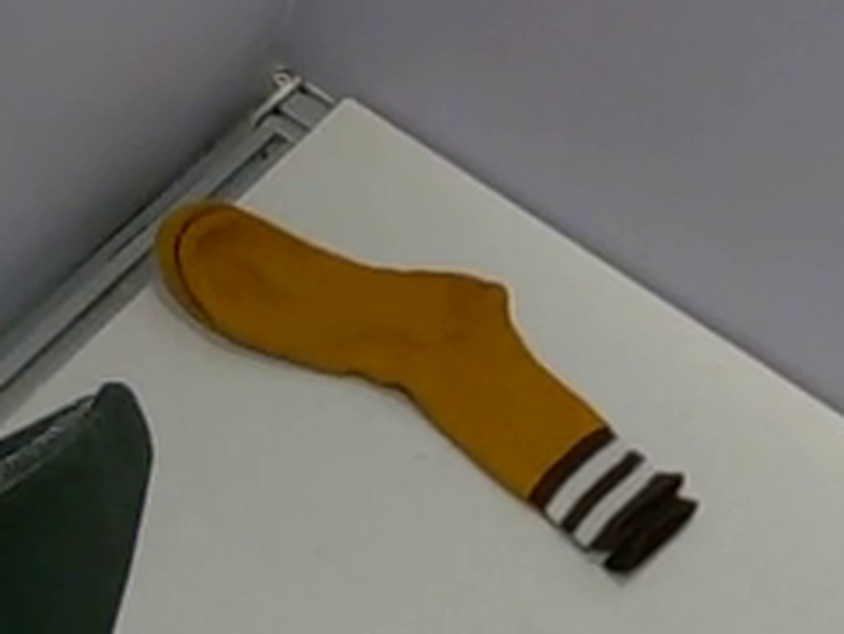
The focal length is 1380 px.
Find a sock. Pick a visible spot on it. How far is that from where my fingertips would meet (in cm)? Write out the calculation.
Where the fingertips would meet: pixel (535, 435), depth ≈ 14.9 cm
Sock: pixel (429, 334), depth ≈ 75.4 cm
Forward = object depth - fingertip depth = 75.4 - 14.9 = 60.5 cm
Right of the fingertips ≈ -8.2 cm
Down from the fingertips ≈ 1.7 cm
Distance = √(forward² + right² + down²) = √(60.5² + (-8.2)² + 1.7²) = 61.1 cm
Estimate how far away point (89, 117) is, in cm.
64.4
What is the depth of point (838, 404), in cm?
86.3
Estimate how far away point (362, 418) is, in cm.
71.1
